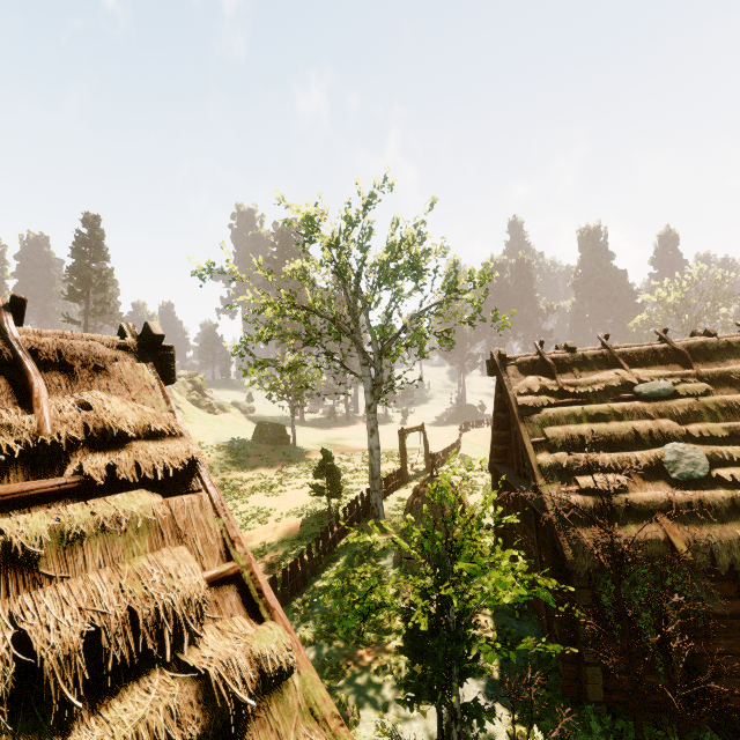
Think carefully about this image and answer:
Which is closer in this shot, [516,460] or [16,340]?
[16,340]

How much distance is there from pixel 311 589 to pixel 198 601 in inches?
492

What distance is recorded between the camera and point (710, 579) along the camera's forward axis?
299 inches

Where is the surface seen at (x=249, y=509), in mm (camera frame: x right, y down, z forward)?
(-7200, 8302, 22047)

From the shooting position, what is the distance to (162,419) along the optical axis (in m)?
4.18

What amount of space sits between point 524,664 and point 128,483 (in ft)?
34.0

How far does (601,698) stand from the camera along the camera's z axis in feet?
24.5

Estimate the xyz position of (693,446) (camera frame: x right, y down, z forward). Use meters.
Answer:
(7.56, 1.80, 8.66)

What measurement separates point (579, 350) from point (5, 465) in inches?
516

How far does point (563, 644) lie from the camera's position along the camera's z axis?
793 centimetres

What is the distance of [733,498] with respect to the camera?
25.6 feet

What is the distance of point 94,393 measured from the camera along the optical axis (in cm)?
402

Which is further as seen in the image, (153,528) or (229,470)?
(229,470)

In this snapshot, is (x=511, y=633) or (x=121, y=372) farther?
(x=511, y=633)

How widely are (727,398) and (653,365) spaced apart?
1.86 metres

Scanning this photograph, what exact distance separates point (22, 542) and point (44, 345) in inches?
92.6

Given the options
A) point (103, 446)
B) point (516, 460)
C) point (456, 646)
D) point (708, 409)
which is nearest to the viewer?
point (103, 446)

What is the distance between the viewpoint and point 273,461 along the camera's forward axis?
3356 cm

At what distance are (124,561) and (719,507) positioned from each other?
10.4m

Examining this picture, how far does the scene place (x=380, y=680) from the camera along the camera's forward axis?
909 centimetres

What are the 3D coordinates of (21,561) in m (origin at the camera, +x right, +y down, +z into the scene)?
(-2.38, 1.31, 2.53)

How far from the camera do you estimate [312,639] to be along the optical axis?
1055 cm

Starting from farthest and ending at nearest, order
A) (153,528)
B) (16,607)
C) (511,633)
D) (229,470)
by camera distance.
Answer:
(229,470), (511,633), (153,528), (16,607)
